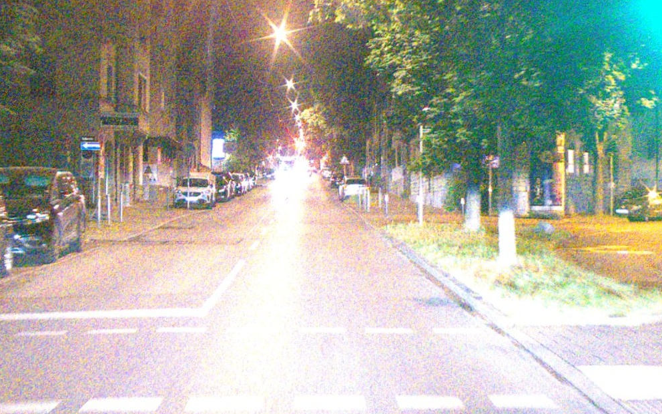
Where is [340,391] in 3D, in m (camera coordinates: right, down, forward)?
(0.06, 1.25, 7.73)

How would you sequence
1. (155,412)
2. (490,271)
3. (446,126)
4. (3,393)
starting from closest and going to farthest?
(155,412)
(3,393)
(490,271)
(446,126)

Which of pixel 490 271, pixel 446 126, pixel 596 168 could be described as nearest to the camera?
pixel 490 271

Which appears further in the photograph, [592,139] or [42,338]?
[592,139]

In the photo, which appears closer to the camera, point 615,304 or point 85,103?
point 615,304

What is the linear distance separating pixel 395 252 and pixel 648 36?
8.02 meters

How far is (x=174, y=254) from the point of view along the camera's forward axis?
71.7ft

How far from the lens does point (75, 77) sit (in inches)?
1779

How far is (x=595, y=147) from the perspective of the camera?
48455 millimetres

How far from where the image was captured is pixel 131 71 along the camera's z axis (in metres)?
49.1

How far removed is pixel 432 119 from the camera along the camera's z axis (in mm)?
27287

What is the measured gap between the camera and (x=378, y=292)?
14580mm

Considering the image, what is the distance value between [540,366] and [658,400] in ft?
4.98

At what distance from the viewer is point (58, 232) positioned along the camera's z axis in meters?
19.6

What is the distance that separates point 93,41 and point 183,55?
30.1m

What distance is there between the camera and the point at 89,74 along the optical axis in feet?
148

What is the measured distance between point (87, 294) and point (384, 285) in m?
4.09

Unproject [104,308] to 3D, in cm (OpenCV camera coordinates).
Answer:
(-267, 113, 1276)

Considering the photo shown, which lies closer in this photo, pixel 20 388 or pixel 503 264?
pixel 20 388

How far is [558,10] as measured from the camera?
44.6ft

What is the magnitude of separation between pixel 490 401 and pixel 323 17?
11.5 meters

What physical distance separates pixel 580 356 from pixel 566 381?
837 mm

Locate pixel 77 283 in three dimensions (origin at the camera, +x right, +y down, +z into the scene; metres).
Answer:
(-3.78, 1.08, 16.16)
